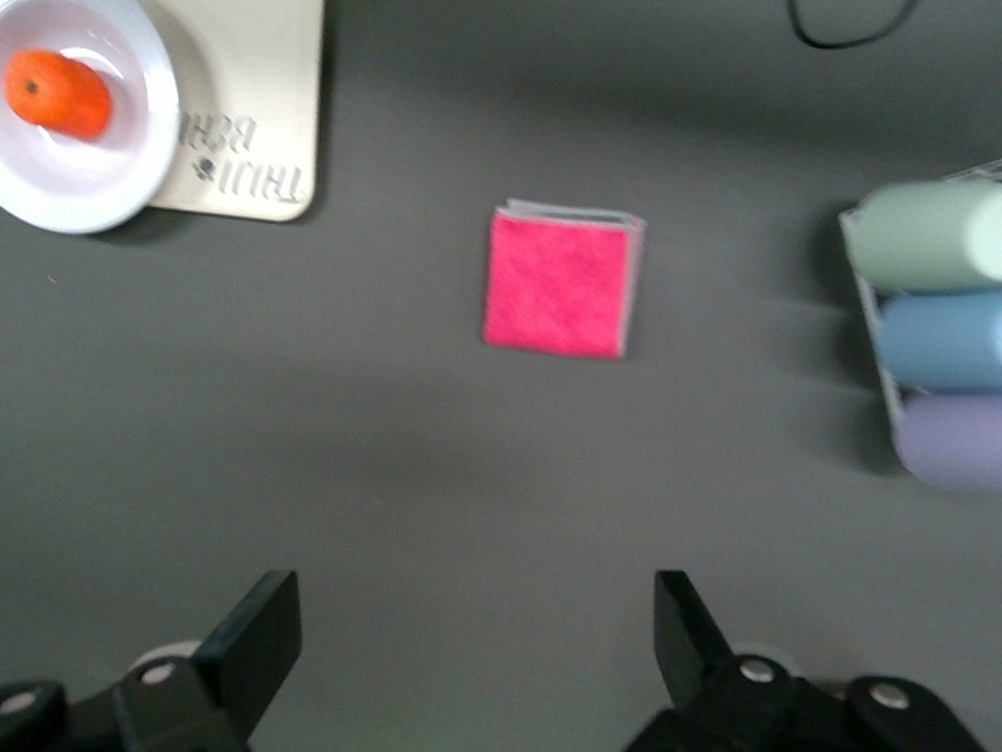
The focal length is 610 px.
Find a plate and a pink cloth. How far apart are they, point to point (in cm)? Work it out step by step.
Plate: at (118, 168), depth ~ 54.9 cm
Pink cloth: at (562, 285), depth ~ 51.1 cm
Offset in the image plane ~ 41.9 cm
Depth offset = 54.9 - 51.1 = 3.8 cm
Distance = sqrt(offset in the image plane**2 + depth offset**2) = sqrt(41.9**2 + 3.8**2) = 42.1 cm
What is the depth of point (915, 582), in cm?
54.2
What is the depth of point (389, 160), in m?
0.524
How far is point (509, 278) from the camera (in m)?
0.515
